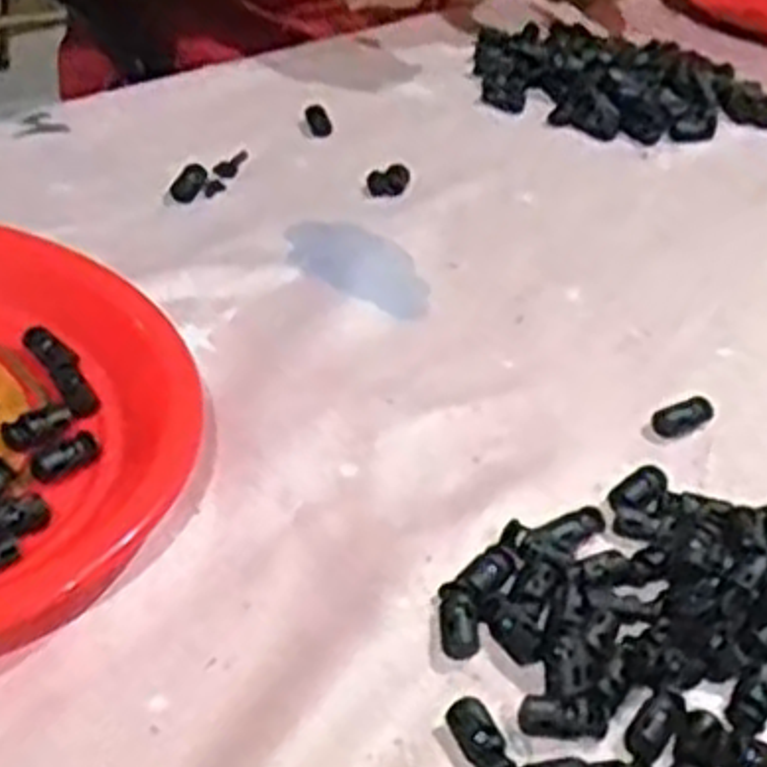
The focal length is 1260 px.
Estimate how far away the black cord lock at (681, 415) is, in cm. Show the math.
Edge pixels: (650, 430), (713, 406)
Physical size ≈ 2.9 cm
Size in pixels = √((713 - 650)² + (430 - 406)²) = 67 px
Distance from the camera = focal length · physical size / size in pixels = 1260 · 2.9 / 67 = 54.5 cm
